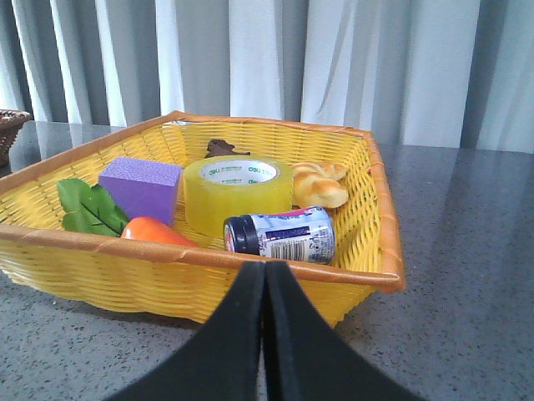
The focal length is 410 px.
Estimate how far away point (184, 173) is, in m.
0.409
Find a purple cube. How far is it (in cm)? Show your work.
Position in the image: (140, 187)
Endpoints: (98, 182), (176, 195)
Apparent size = √((176 − 98)² + (195 − 182)²) = 79 px
Actual size ≈ 6.0 cm
Distance from the camera = focal length × actual size ÷ apparent size = 410 × 6.0 ÷ 79 = 31.1 cm
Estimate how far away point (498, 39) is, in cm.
64.4
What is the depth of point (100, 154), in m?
0.407
